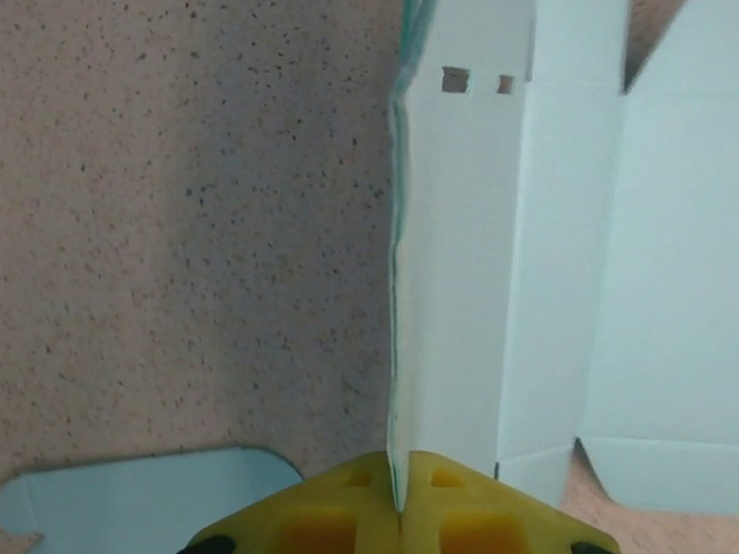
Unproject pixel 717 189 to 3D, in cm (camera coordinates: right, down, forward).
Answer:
(12.8, -3.2, 19.0)

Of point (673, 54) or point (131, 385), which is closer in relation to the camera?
point (673, 54)

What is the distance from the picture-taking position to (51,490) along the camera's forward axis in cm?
32.5

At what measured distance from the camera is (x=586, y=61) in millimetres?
175

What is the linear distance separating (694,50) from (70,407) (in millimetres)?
359

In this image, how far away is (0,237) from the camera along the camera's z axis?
33.0 cm

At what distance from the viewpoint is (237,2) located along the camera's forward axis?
0.278 metres

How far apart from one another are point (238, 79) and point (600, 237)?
0.642 feet

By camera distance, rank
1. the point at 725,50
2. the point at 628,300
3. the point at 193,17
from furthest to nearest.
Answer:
the point at 193,17
the point at 628,300
the point at 725,50

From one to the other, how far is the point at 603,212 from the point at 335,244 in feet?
0.425

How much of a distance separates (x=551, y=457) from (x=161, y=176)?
24.3 cm

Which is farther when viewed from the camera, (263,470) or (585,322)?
(263,470)

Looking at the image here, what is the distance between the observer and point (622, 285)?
0.207m

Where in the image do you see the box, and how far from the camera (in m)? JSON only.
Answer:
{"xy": [706, 259], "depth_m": 0.198}

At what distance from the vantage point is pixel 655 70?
180 mm

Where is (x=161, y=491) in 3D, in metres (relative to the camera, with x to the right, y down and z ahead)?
(-0.118, 0.122, 0.306)

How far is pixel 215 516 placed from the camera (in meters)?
0.300

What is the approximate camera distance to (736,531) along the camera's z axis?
22.8cm
